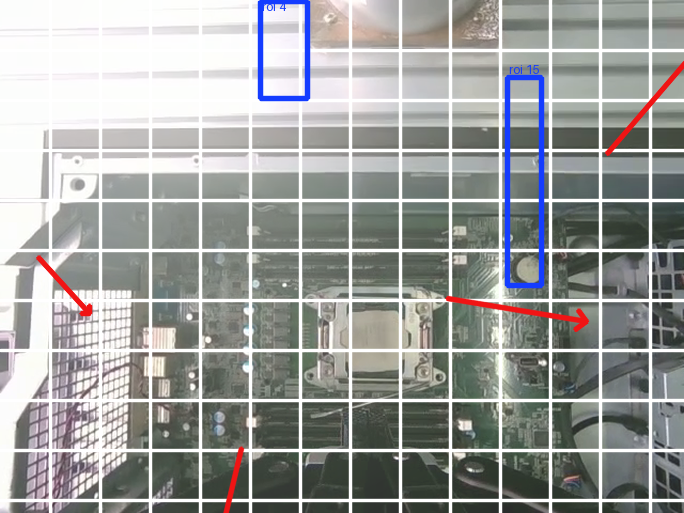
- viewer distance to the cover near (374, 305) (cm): 31
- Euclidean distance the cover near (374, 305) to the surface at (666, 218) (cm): 22
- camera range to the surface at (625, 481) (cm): 31
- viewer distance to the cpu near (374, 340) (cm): 30
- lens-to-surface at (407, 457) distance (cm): 11
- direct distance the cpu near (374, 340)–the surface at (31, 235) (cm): 21
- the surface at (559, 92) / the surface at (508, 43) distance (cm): 6
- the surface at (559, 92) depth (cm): 34
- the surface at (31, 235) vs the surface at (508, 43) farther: surface at (508, 43)
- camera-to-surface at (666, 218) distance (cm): 30
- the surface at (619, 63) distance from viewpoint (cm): 34
